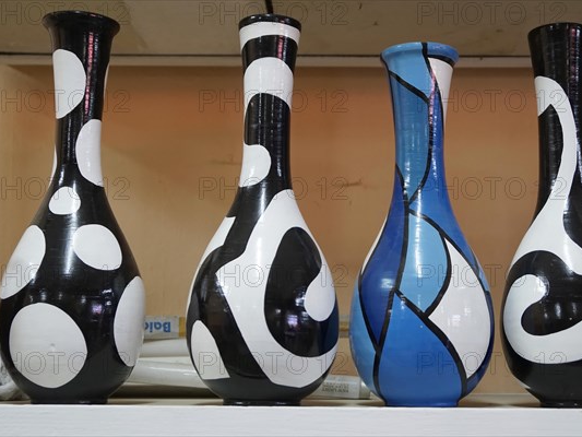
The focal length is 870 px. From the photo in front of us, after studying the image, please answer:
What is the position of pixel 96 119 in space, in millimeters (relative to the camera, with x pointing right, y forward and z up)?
(-153, 687, 78)

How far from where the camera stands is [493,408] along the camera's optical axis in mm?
605

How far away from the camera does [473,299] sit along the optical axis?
2.04 ft

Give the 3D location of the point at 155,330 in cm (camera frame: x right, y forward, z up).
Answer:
(-14, 91, -12)

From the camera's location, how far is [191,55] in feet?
2.99

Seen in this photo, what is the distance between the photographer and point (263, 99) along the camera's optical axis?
668mm

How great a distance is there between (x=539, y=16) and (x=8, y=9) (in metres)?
0.50

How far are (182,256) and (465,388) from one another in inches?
15.4

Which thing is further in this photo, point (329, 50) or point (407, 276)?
point (329, 50)

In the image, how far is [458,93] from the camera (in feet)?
3.04

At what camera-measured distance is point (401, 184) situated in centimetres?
67

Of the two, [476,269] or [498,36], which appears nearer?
[476,269]

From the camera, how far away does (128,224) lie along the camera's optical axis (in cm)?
93

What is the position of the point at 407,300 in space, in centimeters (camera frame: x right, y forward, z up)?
(8, 62, -6)

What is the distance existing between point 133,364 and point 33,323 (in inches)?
3.2

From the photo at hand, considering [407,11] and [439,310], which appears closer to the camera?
[439,310]

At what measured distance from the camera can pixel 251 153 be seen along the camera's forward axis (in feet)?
2.20

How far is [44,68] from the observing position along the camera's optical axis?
3.09ft

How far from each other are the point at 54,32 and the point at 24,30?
0.20 metres

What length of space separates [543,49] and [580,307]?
21 centimetres

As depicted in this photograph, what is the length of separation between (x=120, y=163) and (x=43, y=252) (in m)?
0.31
